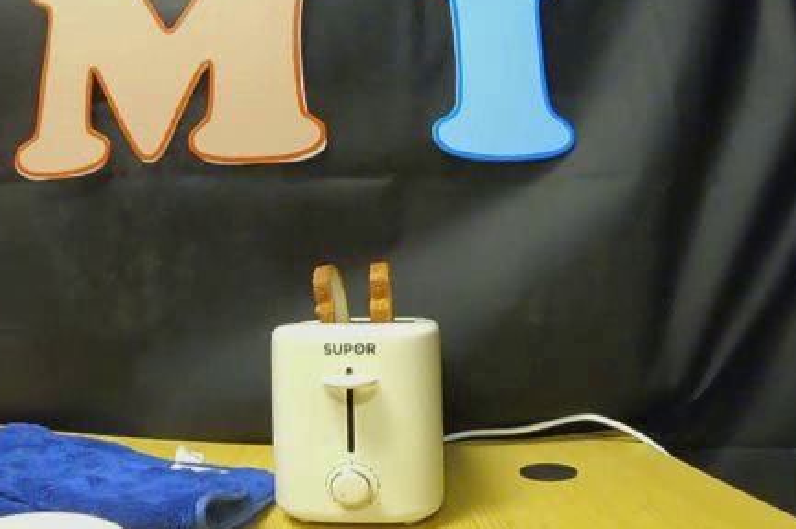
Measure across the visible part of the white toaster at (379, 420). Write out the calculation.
Physical size ≈ 12.8 cm
Edges: (272, 420), (442, 420)
Size in the image = 442 - 272 = 170 px
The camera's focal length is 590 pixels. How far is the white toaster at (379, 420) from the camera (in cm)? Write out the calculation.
Depth = focal length * physical size / size in the image = 590 * 12.8 / 170 = 44.4 cm
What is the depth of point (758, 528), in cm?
33.0
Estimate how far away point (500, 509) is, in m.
0.452
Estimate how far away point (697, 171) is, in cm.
62.7
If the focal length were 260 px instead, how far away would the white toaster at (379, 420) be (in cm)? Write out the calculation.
Depth = focal length * physical size / size in the image = 260 * 12.8 / 170 = 19.6 cm
